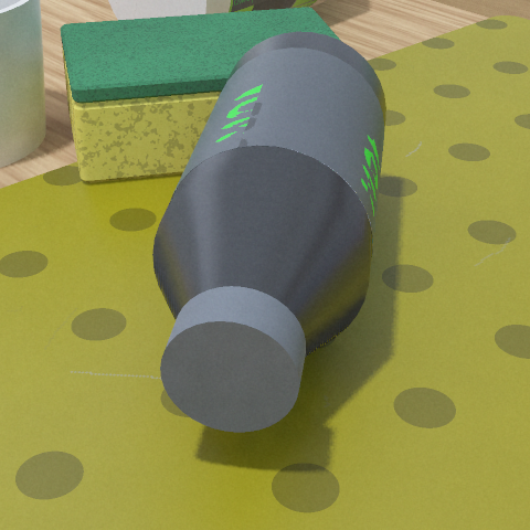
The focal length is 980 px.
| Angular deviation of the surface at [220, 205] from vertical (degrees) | 56 |
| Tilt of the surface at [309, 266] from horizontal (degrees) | 53 |
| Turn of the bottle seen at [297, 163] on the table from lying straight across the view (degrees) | 82 |
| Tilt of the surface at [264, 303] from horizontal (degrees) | 24 |
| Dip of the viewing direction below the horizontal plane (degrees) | 33 |
